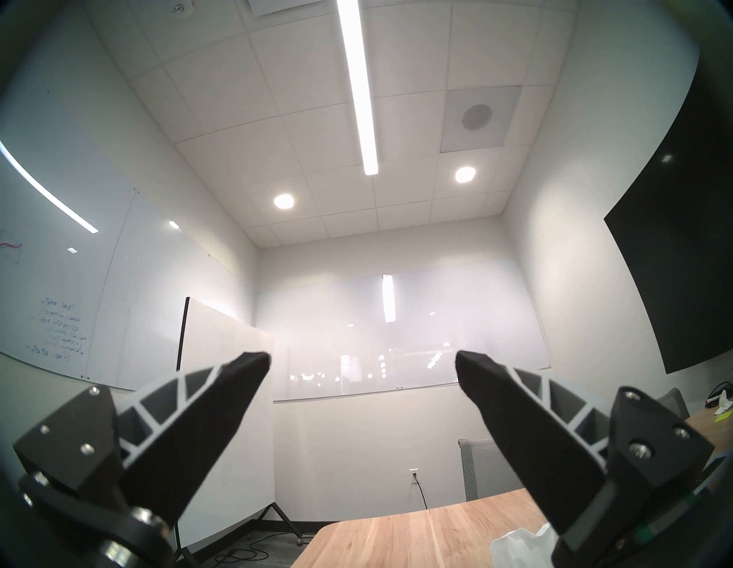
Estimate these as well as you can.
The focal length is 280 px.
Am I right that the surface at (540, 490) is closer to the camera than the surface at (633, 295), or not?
Yes.
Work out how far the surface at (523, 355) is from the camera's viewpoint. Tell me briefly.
Around 2.61 m.
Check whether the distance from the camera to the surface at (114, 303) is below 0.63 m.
No.
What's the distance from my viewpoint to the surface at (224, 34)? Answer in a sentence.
I'd say 1.38 m.
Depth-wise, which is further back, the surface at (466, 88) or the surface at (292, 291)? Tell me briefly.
Farther: the surface at (292, 291)
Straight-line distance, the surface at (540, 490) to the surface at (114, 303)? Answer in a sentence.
My estimate is 1.97 m.
